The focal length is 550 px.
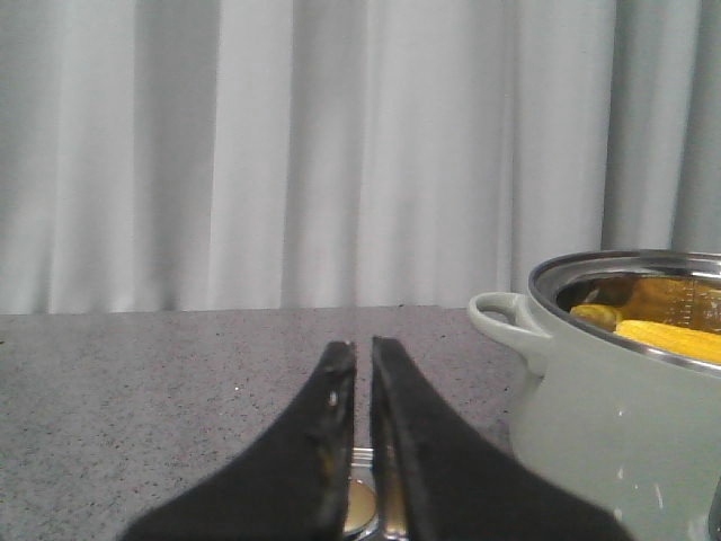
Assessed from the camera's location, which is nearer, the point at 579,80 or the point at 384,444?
the point at 384,444

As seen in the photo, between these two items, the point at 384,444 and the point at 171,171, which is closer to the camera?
the point at 384,444

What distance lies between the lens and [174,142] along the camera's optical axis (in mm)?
658

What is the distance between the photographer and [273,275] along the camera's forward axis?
69.6 centimetres

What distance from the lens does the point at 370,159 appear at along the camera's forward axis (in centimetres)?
68.8

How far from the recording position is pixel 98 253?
678mm

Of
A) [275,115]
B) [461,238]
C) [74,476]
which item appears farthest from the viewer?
[461,238]

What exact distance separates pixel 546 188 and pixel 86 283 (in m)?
0.58

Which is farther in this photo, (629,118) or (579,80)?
(629,118)

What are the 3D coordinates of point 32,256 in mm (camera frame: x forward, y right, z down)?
(686, -403, 10)

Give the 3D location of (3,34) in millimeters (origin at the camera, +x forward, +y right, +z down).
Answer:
(627, -400, -239)

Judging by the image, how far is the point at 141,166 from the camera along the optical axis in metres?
0.65

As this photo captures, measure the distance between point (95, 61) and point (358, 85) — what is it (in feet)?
0.97

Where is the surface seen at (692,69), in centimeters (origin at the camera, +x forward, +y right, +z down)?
(68.7, 40.6, -21.9)

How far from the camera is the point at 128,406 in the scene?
1.544 ft

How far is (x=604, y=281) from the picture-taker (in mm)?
424

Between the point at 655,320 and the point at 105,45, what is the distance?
607mm

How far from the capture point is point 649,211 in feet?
2.39

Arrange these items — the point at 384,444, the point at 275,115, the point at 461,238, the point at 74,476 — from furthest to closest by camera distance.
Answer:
the point at 461,238, the point at 275,115, the point at 74,476, the point at 384,444

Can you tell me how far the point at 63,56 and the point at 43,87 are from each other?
56 millimetres

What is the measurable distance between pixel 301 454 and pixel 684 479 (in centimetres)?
24.7

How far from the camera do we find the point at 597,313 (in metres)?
0.43

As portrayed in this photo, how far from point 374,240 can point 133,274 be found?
0.30m
